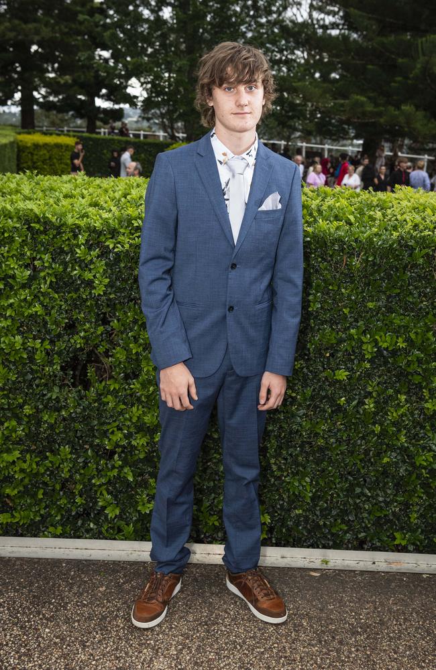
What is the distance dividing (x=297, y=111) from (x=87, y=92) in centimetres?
1545

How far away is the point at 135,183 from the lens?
4.70 m

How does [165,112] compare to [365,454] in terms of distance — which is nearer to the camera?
[365,454]

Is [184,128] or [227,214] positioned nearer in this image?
[227,214]

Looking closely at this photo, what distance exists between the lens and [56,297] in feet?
10.2

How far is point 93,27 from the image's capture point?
3478 centimetres

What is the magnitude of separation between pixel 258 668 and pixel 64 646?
837mm

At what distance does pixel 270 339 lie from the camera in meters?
2.74

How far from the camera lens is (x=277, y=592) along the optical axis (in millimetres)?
3096

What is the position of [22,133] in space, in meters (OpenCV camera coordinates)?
(-9.75, -10.05, 31.45)

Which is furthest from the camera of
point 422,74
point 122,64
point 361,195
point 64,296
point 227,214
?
point 122,64

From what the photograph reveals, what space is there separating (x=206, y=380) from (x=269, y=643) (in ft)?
3.92

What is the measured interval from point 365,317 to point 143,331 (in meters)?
1.10

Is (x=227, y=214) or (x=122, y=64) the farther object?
(x=122, y=64)

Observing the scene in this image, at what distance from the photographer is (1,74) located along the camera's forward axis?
38.2 m

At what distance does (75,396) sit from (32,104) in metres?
41.5

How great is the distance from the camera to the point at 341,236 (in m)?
3.02

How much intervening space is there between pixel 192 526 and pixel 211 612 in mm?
622

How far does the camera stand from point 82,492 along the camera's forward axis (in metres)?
3.41

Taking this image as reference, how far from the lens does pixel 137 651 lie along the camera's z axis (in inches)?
106

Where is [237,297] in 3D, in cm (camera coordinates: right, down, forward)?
(8, -16, 263)

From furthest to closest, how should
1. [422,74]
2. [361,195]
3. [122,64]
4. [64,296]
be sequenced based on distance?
[122,64] → [422,74] → [361,195] → [64,296]

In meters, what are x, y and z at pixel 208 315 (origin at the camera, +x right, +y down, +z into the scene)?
(-0.04, -0.08, 2.65)
